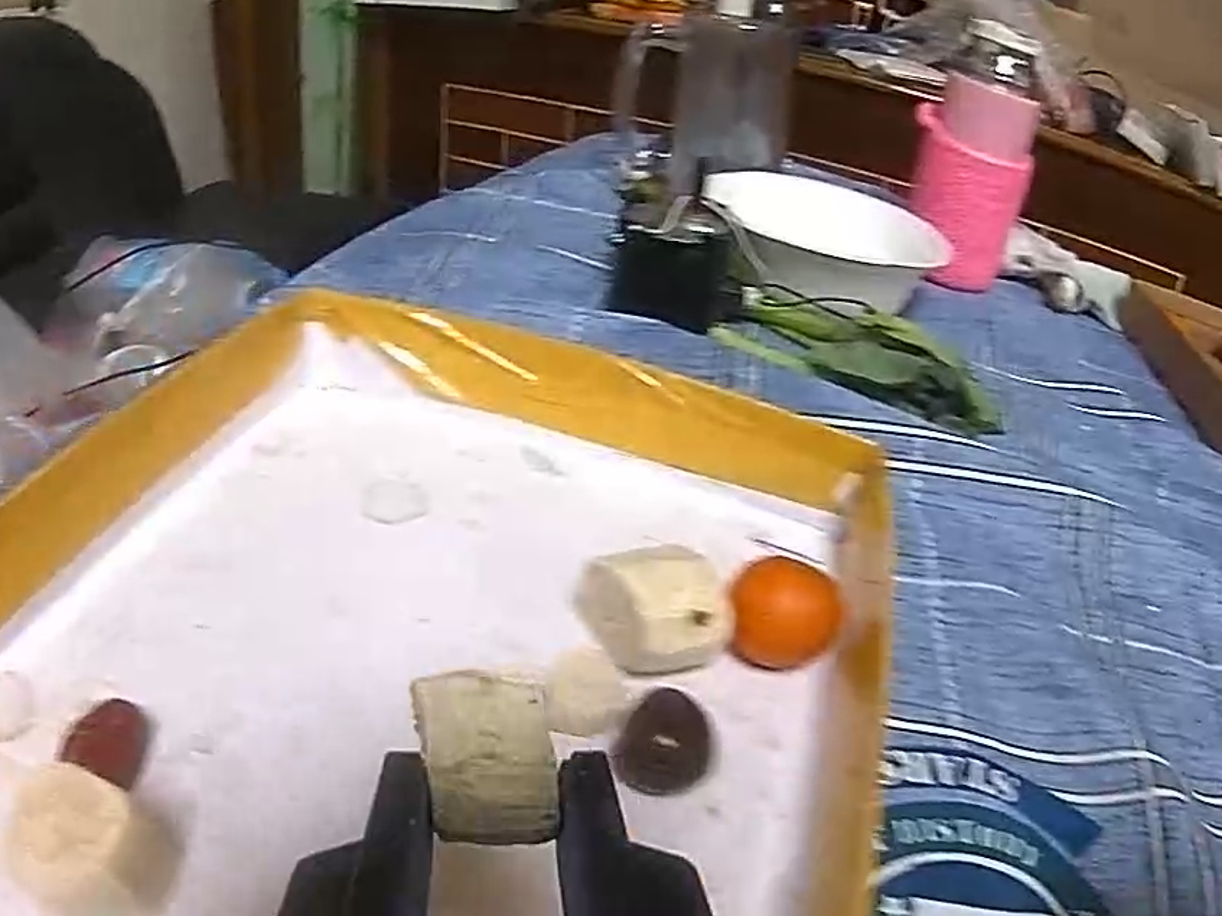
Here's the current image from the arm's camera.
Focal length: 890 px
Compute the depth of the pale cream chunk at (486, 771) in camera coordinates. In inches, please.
4.4 in from the camera.
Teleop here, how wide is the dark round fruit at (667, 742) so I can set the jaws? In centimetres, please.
I'd put it at 2.5 cm.
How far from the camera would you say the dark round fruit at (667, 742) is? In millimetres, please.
It's 212 mm away.
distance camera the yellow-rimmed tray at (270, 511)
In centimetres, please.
Estimated at 29.1 cm.
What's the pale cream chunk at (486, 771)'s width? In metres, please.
0.017 m wide.
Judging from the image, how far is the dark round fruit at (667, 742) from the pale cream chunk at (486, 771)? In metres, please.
About 0.112 m apart.
